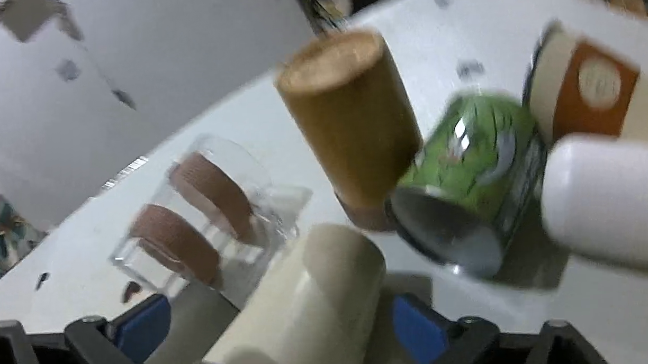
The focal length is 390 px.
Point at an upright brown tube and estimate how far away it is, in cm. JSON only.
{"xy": [345, 120], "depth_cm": 20.4}
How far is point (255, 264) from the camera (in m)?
0.299
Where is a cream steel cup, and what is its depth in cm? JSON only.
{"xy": [308, 310], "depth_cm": 17.7}
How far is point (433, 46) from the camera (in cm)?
39.0
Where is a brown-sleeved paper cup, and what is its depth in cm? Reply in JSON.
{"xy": [594, 93], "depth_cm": 17.0}
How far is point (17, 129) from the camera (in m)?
0.977
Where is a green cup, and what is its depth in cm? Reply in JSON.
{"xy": [473, 178], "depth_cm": 17.3}
